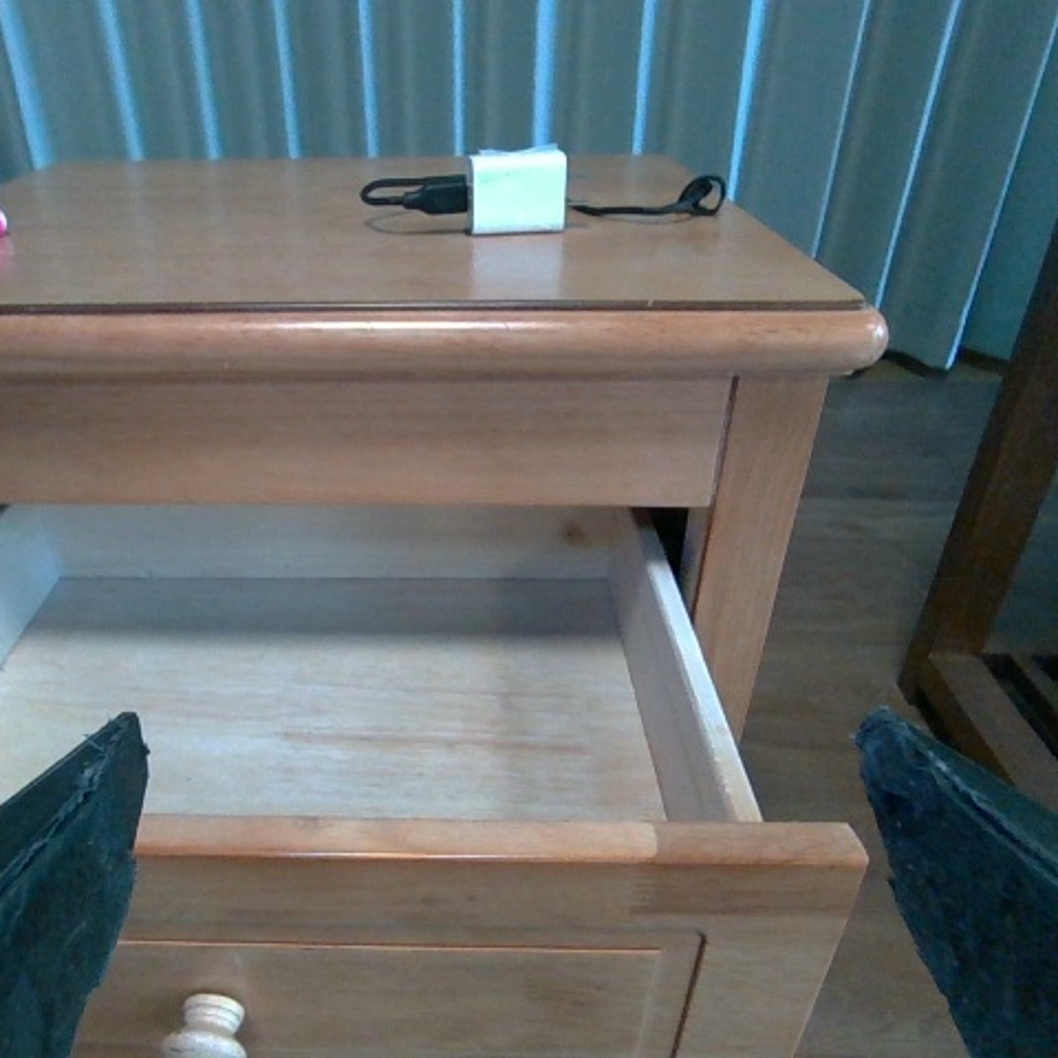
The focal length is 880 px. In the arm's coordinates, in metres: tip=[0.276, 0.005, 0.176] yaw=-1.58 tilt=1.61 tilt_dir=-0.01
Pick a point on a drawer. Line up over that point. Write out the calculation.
Drawer: at (261, 838)
Spot straight below the gripper: below the picture
Offset right in the picture ≈ -0.055 m
Offset up in the picture ≈ 0.094 m
Picture right, in the arm's axes = (cos(yaw), sin(yaw)) = (cos(-1.58), sin(-1.58)) = (-0.009, -1.000)
Picture up, in the arm's axes = (-sin(yaw), cos(yaw)) = (1.000, -0.009)
Move = offset right × picture right + offset up × picture up = -0.055 × (-0.009, -1.000) + 0.094 × (1.000, -0.009) = (0.094, 0.054) m
Goal = tip + move = (0.276, 0.005) + (0.094, 0.054) = (0.370, 0.059) m
Length of the move = √(0.094² + 0.054²) = 0.108 m
Already lined up (within 0.02 m)? 0.108 ≥ 0.02, so no
